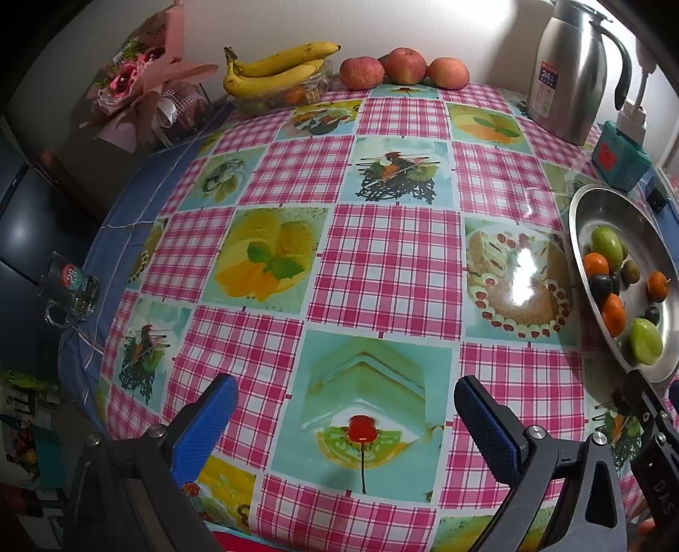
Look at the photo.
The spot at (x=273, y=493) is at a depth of 147 mm.
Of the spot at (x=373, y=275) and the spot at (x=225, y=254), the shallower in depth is the spot at (x=373, y=275).
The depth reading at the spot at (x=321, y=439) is 163 mm.
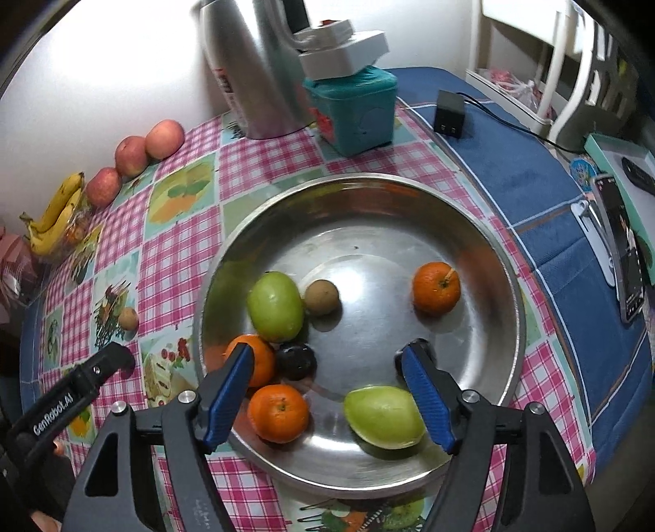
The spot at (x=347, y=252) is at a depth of 200 mm.
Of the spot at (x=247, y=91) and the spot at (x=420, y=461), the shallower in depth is the spot at (x=420, y=461).
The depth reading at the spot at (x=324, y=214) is 204 mm.
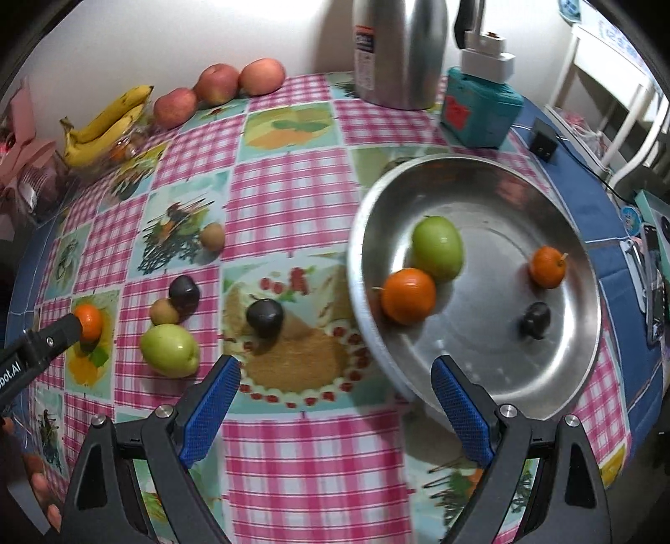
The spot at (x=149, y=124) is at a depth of 289 mm.
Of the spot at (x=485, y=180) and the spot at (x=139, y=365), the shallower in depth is the spot at (x=139, y=365).
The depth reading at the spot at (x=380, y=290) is 167 mm.
